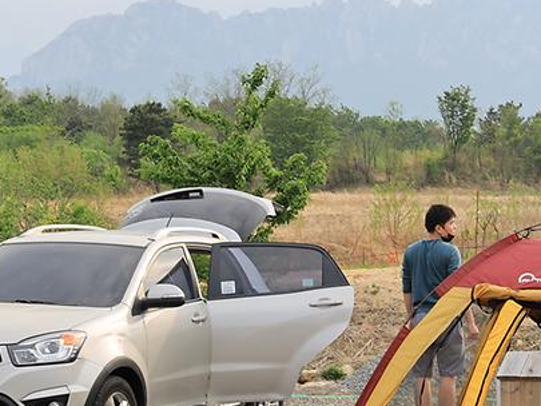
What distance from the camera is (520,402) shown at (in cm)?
826

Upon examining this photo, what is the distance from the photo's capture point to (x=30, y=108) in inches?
3050

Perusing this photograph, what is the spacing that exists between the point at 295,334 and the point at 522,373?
5447mm

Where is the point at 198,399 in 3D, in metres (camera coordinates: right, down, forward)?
(-0.56, 1.54, 12.94)

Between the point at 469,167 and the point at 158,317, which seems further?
the point at 469,167

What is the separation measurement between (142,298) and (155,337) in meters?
0.32

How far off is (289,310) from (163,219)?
7.00 ft

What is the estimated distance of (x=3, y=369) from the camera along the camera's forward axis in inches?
448

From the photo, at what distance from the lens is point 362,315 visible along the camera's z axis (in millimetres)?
25285

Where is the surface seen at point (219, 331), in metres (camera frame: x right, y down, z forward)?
(-0.40, 1.02, 13.09)

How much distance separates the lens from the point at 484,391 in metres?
12.8

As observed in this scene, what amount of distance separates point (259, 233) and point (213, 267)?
14236 millimetres

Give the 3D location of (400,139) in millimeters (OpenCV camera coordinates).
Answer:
(6087, -2980, 77198)

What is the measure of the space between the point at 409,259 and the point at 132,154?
171 feet

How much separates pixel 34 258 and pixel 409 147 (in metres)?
65.0

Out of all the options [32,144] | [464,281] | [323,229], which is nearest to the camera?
[464,281]

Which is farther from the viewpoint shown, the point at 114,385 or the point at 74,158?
the point at 74,158

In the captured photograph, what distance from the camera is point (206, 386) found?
13014mm

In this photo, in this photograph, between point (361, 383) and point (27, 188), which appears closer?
point (361, 383)

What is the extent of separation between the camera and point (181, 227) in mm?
13953

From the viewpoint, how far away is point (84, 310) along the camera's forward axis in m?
12.1

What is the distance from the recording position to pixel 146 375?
12.2 meters

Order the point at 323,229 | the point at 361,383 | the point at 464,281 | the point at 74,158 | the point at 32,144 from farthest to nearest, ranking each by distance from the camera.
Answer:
1. the point at 32,144
2. the point at 74,158
3. the point at 323,229
4. the point at 361,383
5. the point at 464,281
